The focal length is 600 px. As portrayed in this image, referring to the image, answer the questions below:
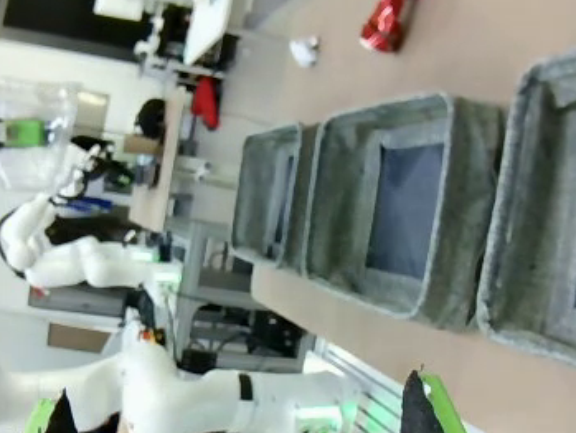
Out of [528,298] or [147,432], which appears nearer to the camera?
[528,298]

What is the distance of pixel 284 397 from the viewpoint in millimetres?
1035

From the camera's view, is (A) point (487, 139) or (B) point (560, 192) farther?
(A) point (487, 139)

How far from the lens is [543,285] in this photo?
0.474m

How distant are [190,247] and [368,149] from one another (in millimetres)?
1825

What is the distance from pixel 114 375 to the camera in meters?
0.983

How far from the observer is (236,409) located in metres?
0.995

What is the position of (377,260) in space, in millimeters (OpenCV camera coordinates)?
(114, 55, 765)

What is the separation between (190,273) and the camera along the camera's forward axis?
2467 mm

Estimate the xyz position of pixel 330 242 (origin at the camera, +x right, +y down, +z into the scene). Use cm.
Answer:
(5.8, 3.4, 80.4)

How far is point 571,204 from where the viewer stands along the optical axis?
1.531 feet

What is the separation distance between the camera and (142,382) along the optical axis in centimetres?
93.8

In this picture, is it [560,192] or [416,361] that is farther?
[416,361]

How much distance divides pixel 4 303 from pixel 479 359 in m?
6.056

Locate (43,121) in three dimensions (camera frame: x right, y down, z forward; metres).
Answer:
(-0.219, -0.088, 0.512)

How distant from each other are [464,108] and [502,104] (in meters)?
0.066

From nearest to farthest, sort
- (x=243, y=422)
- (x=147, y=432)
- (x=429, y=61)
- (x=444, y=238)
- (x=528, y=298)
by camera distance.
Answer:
(x=528, y=298) < (x=444, y=238) < (x=429, y=61) < (x=147, y=432) < (x=243, y=422)

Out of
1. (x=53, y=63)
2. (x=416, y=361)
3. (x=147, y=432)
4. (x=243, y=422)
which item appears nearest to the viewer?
(x=416, y=361)

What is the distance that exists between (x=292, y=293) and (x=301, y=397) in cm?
19.3

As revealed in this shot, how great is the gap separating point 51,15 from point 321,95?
16.742 feet

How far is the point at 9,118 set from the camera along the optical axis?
0.505m

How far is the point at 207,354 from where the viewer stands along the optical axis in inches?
99.68

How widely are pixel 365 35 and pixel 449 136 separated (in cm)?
31.0
